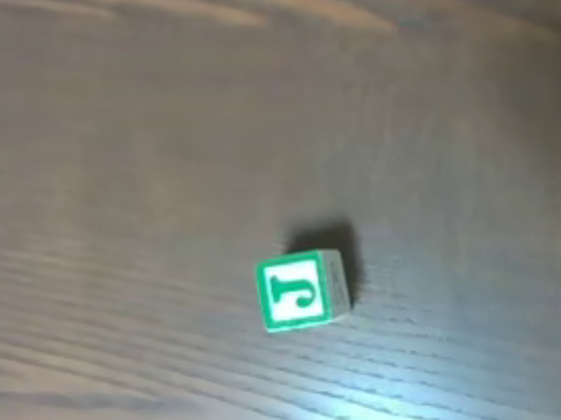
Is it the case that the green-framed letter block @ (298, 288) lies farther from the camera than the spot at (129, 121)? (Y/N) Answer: N.
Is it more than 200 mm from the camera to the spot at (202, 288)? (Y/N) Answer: Y.
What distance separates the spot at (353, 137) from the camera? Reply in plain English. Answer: In camera coordinates, the spot at (353, 137) has a depth of 30.0 cm.
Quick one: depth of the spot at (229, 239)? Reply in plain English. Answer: In this image, the depth of the spot at (229, 239) is roughly 31.8 cm.
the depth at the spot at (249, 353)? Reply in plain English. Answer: The z-distance from the camera to the spot at (249, 353) is 31.2 cm.
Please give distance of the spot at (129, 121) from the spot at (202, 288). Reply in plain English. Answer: Measured in 3D, the distance from the spot at (129, 121) to the spot at (202, 288) is 8.8 cm.
